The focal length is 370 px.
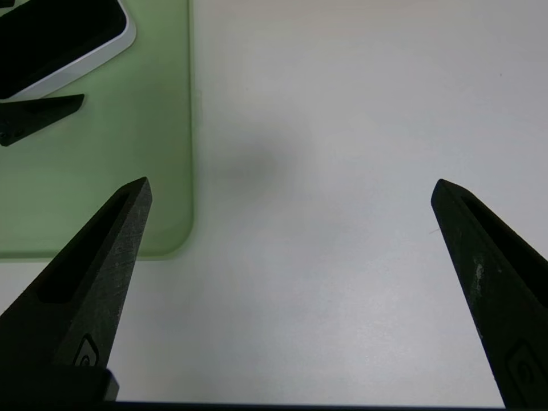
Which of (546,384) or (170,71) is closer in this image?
(546,384)

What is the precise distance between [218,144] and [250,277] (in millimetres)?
112

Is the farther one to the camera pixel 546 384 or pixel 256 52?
pixel 256 52

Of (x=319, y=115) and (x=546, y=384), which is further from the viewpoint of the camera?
(x=319, y=115)

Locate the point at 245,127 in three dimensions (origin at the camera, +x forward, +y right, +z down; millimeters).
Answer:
(306, -24, -65)

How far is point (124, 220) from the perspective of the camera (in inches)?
3.81

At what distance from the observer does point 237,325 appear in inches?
11.79

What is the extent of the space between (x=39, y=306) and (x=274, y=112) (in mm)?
260

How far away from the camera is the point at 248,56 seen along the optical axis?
0.309 meters

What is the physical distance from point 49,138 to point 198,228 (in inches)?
5.86

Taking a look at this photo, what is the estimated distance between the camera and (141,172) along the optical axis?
0.303 meters

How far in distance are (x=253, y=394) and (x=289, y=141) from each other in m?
0.208

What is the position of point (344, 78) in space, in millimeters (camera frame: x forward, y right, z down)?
(308, 58, -105)

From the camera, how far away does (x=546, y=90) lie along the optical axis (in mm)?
306

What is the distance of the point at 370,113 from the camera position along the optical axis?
0.306 metres

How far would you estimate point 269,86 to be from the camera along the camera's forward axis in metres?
0.308

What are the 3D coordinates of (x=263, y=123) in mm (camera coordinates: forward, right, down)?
(307, -9, -68)

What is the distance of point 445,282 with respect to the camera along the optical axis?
0.983 ft

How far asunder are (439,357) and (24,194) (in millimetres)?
367

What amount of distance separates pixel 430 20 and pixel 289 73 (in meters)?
0.124

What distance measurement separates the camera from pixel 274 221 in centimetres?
30.3
